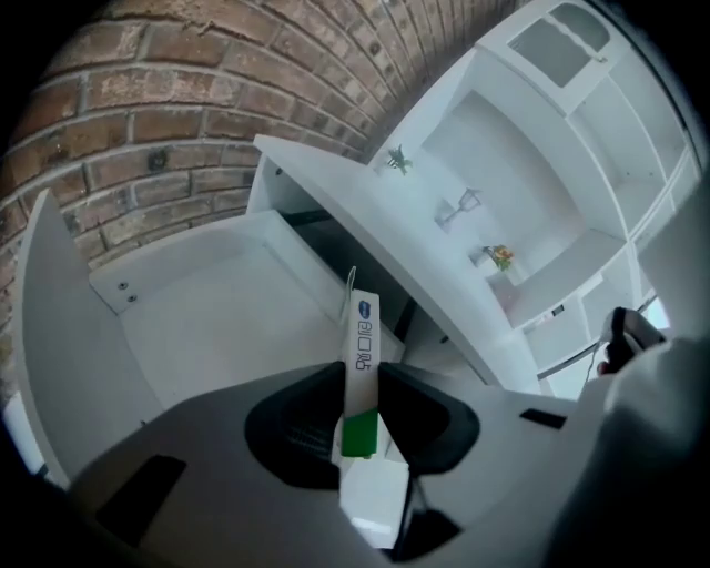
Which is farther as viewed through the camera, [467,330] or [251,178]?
[251,178]

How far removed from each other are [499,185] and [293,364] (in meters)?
0.842

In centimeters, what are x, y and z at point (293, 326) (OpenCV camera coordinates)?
(-10.4, 7.2, 25.7)

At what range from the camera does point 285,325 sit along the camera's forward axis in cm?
25.1

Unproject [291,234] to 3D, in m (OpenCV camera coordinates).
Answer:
(-0.113, -0.082, 0.269)

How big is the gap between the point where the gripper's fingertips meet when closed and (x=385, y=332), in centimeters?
15.9

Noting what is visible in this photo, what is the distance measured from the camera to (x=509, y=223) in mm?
510

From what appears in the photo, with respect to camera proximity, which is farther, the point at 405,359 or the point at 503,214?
the point at 503,214

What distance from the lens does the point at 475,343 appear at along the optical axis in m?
0.162

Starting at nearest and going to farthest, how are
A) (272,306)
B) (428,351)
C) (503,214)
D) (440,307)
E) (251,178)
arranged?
(440,307)
(428,351)
(272,306)
(251,178)
(503,214)

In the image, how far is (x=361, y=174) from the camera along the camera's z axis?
0.306m

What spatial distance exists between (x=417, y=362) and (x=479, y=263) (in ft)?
1.716

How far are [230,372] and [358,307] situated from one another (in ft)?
0.652

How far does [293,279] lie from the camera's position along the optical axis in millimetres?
304

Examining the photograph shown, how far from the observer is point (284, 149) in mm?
173

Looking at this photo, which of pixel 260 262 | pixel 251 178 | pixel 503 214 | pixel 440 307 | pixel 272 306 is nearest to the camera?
pixel 440 307

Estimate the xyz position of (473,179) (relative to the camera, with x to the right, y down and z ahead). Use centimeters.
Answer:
(44.8, -40.2, 51.2)

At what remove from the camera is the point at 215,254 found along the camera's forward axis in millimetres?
220

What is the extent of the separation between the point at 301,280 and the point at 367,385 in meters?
0.240

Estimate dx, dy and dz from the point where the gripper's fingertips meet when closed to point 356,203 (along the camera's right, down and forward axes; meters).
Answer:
(-0.009, -0.146, 0.074)

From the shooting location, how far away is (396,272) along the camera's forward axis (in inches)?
6.19

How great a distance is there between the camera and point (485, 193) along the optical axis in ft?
1.685

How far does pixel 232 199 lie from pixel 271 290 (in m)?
0.266

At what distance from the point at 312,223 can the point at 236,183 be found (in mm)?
231

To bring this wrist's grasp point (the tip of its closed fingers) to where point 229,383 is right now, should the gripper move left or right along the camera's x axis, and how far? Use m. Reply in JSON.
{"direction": "left", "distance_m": 0.168}

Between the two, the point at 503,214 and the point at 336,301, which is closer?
the point at 336,301

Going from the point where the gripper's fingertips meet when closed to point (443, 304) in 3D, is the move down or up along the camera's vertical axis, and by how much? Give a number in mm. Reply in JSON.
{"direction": "up", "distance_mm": 30}
